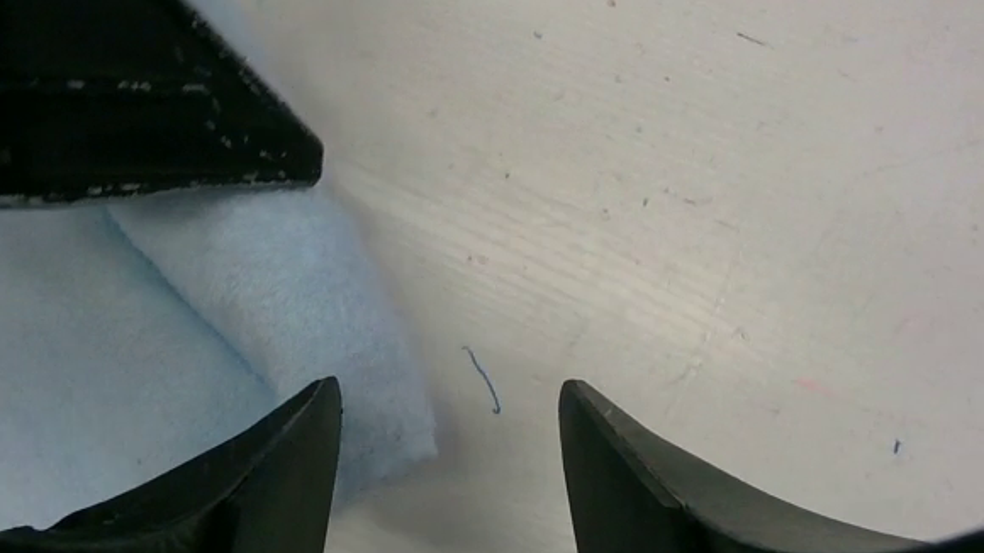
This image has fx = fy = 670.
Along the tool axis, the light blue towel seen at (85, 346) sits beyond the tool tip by 4.7 cm.
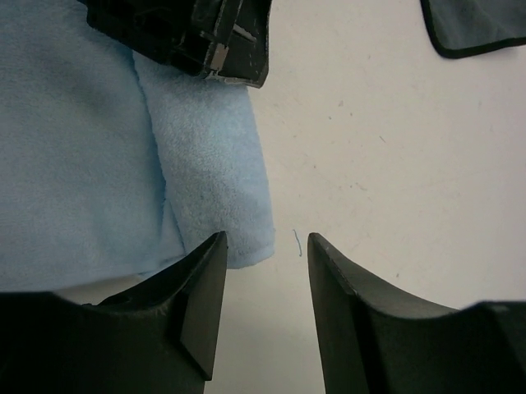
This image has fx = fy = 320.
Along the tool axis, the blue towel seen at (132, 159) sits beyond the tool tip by 5.9 cm.
